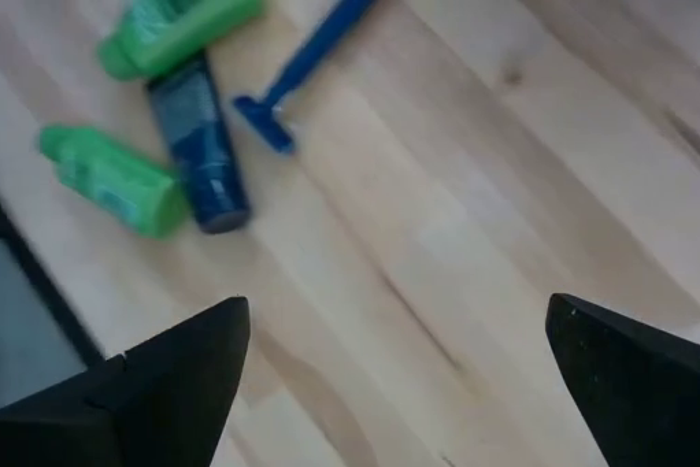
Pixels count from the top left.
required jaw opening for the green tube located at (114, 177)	34 millimeters
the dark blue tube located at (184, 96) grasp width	30 millimeters
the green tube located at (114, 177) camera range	237 millimeters
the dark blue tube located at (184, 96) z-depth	235 millimeters
